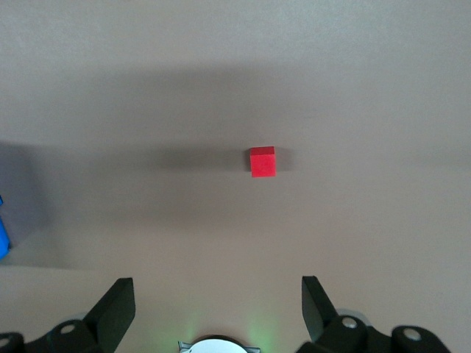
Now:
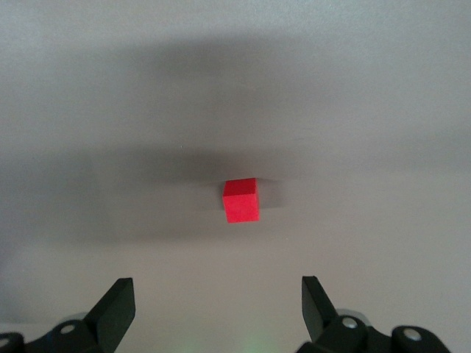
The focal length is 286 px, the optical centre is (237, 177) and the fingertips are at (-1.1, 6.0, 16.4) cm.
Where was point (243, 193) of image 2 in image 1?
[265, 154]
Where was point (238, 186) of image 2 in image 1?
[260, 151]
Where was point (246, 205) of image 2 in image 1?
[266, 163]
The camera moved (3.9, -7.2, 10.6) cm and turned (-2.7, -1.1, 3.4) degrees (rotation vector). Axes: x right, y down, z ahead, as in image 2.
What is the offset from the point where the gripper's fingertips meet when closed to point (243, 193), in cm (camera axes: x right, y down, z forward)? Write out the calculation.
Same point in image 1: (265, 154)
Lens distortion: small
Corrected for the turn = (265, 154) rotated by (2.7, 1.1, -3.4) degrees = (269, 139)
Shift in y = 139 - 193 = -54 px
Pixels from centre = 139 - 177 = -38 px
Depth = (focal length · move down - pixels from centre · move ahead) / shift = (286 · (-7.2) - (-38) · 10.6) / (-54) = (-2059.2 - (-402.8)) / (-54) = -1656.4 / (-54) = 30.7 cm
Right of the camera = (x - centre x) · depth / focal length = (243 - 237) · 30.7 / 286 = 0.6 cm
Down from the camera = (y - centre y) · depth / focal length = (193 - 177) · 30.7 / 286 = 1.7 cm
From the fingertips = (right, down, depth) - fingertips = (0.6, 1.7, 30.7) - (-1.1, 6.0, 16.4) = (1.7, -4.3, 14.3) cm
If I closed now, would that point be between the fingertips? no
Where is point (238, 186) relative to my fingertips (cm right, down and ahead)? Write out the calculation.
Same point in image 1: (260, 151)
Lens distortion: small
Corrected for the turn = (260, 151) rotated by (2.7, 1.1, -3.4) degrees = (264, 136)
Shift in y = 136 - 186 = -50 px
Pixels from centre = 136 - 177 = -41 px
Depth = (focal length · move down - pixels from centre · move ahead) / shift = (286 · (-7.2) - (-41) · 10.6) / (-50) = (-2059.2 - (-434.6)) / (-50) = -1624.6 / (-50) = 32.5 cm
Right of the camera = (x - centre x) · depth / focal length = (238 - 237) · 32.5 / 286 = 0.1 cm
Down from the camera = (y - centre y) · depth / focal length = (186 - 177) · 32.5 / 286 = 1.0 cm
From the fingertips = (right, down, depth) - fingertips = (0.1, 1.0, 32.5) - (-1.1, 6.0, 16.4) = (1.2, -5.0, 16.1) cm
If I closed now, would that point be between the fingertips? no
